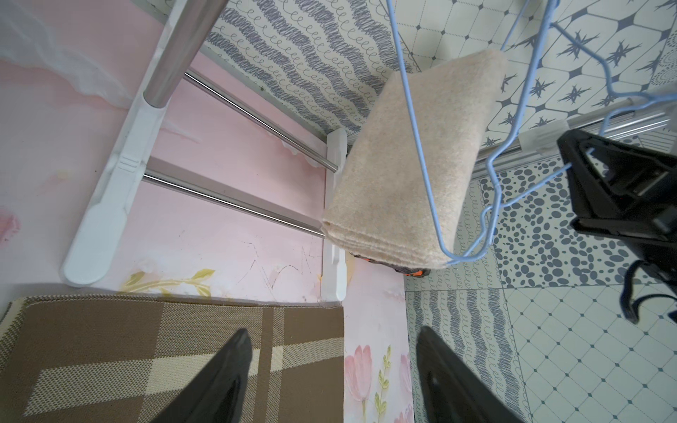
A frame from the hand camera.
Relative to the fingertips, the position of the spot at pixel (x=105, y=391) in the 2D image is lower.
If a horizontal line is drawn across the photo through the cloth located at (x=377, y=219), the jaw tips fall below it.
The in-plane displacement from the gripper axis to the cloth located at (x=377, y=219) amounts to 5 centimeters to the right and 6 centimeters down.
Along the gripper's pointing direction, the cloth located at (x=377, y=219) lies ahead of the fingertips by 20 centimeters.
